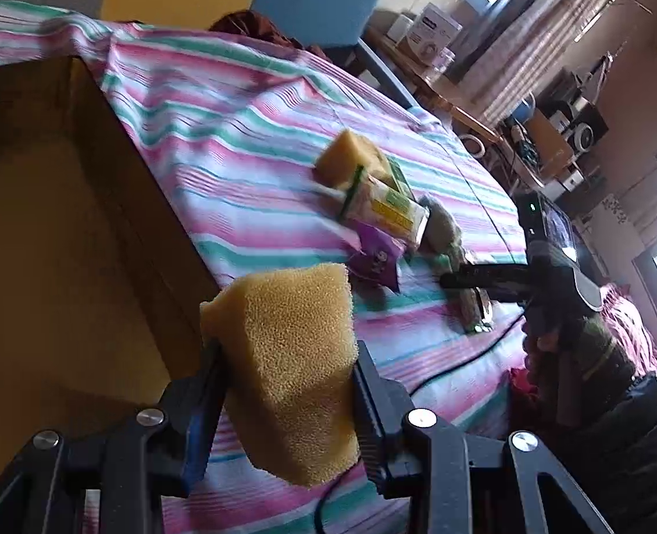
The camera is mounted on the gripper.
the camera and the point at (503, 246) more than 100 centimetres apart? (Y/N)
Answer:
N
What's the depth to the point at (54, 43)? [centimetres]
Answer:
24.5
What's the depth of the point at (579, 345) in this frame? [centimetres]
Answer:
24.2
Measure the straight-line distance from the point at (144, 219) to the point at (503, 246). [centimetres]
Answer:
60.3
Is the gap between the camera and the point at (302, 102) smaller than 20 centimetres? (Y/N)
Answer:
N
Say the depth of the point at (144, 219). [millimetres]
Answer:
194
